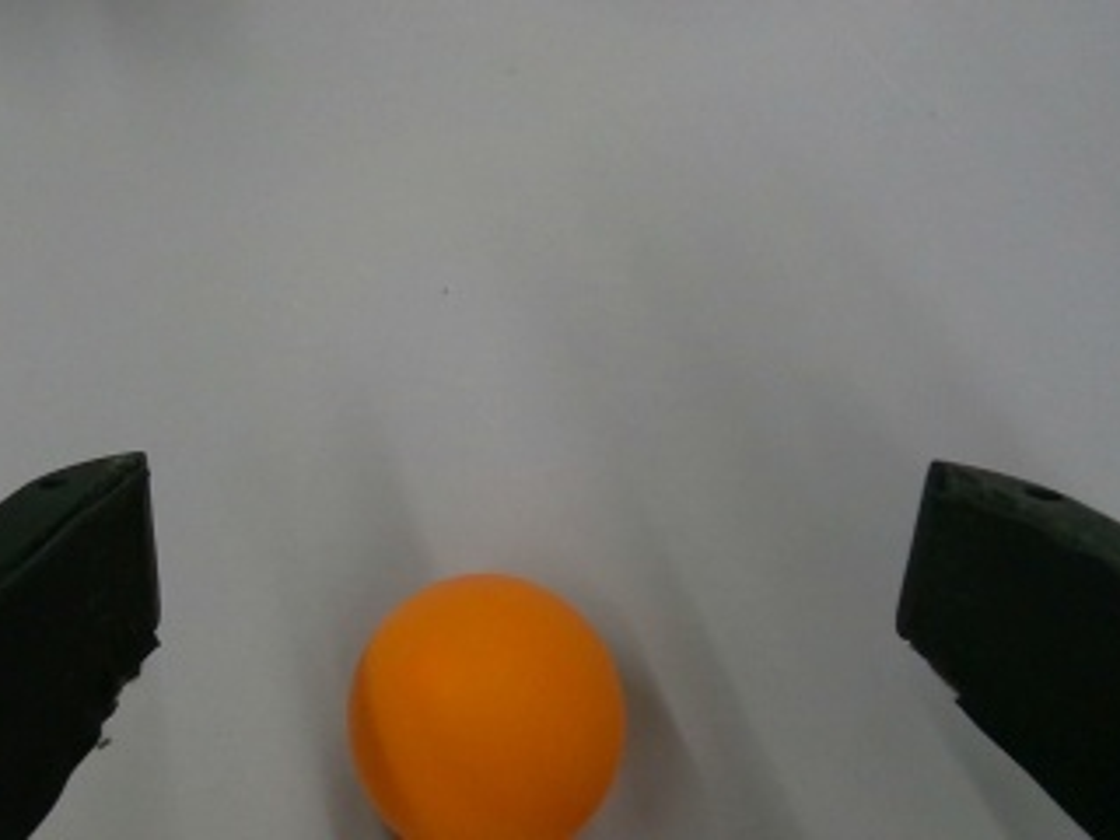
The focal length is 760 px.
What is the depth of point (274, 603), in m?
0.14
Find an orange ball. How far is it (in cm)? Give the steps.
Position in the image: (484, 705)
Endpoints: (351, 706), (621, 706)
Apparent span = 621 - 351 = 270 px
True span ≈ 3.7 cm
Distance from the camera = focal length * true span / apparent span = 760 * 3.7 / 270 = 10.4 cm
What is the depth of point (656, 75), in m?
0.20
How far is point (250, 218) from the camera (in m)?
0.19
